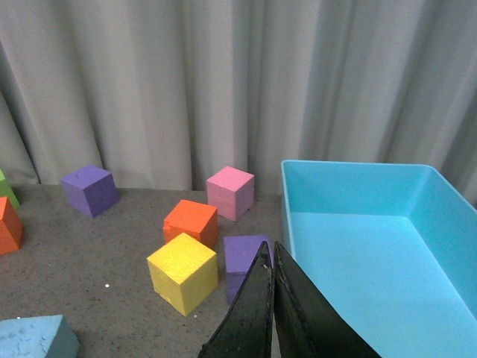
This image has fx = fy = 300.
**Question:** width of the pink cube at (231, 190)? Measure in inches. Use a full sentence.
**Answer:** Side to side, the width of the pink cube at (231, 190) is about 3.2 inches.

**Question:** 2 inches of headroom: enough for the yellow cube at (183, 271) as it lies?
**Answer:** nope

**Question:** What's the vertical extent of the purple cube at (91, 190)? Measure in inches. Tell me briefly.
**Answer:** The purple cube at (91, 190) stands 2.4 inches high.

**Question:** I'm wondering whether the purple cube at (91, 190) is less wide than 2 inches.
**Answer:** nope

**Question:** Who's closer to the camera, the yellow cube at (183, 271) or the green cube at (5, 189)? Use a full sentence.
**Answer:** Measured from the camera, the closer of the yellow cube at (183, 271) and the green cube at (5, 189) is the yellow cube.

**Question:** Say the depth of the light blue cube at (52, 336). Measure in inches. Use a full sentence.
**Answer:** As far as I can tell, the light blue cube at (52, 336) is 10.7 inches from the camera.

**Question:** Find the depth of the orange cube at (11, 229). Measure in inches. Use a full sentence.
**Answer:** Looking through the camera, the orange cube at (11, 229) is about 17.3 inches away.

